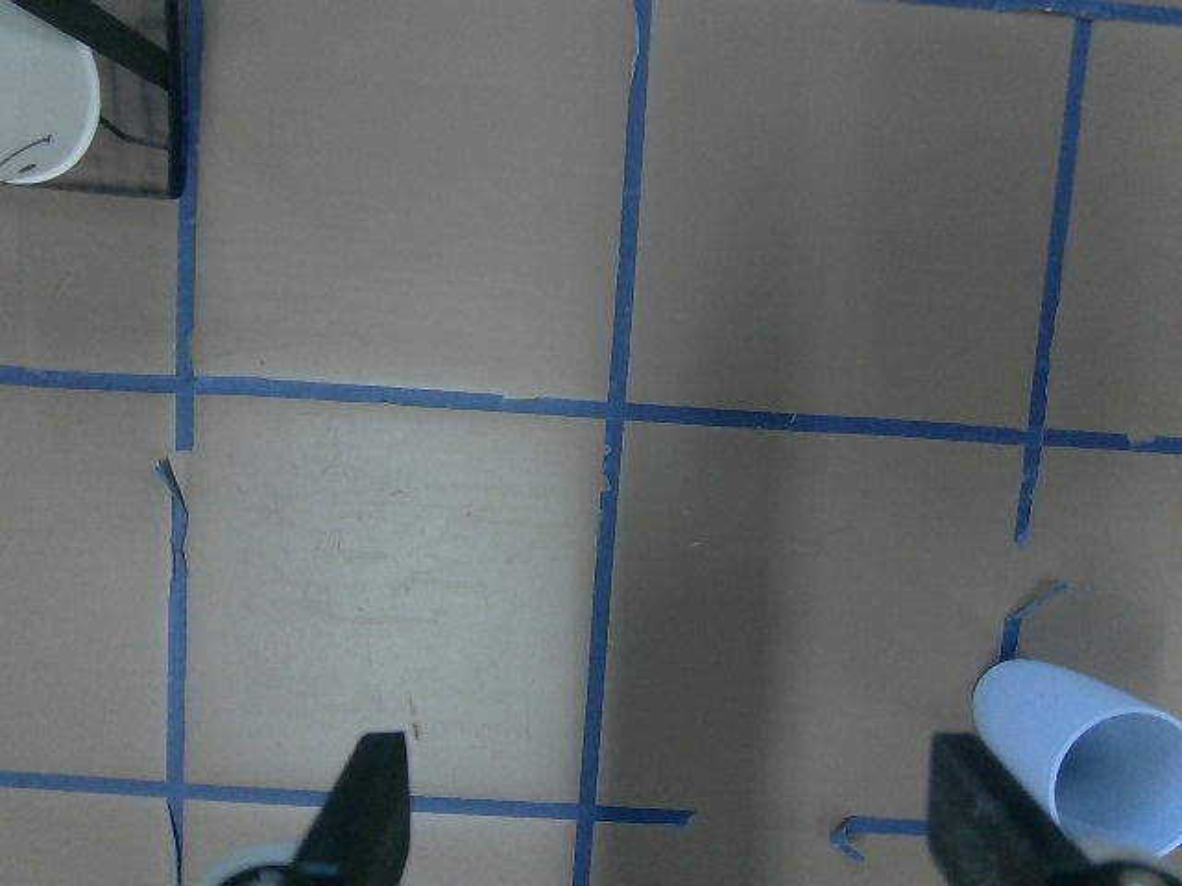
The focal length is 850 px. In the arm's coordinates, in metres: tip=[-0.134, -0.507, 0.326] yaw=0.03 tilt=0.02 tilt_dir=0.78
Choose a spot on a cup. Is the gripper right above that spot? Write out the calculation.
Cup: at (1094, 752)
Going straight down, the gripper lands at: (608, 495)
Error right in the image ≈ 0.264 m
Error up in the image ≈ -0.139 m
Image right, in the arm's axes = (cos(yaw), sin(yaw)) = (cos(0.03), sin(0.03)) = (1.000, 0.030)
Image up, in the arm's axes = (-sin(yaw), cos(yaw)) = (-0.030, 1.000)
Move = error right × image right + error up × image up = 0.264 × (1.000, 0.030) + (-0.139) × (-0.030, 1.000) = (0.268, -0.131) m
Target = tip + move = (-0.134, -0.507) + (0.268, -0.131) = (0.134, -0.638) m
Distance to move = √(0.268² + (-0.131)²) = 0.298 m
Lined up (within 0.02 m)? 0.298 ≥ 0.02, so no
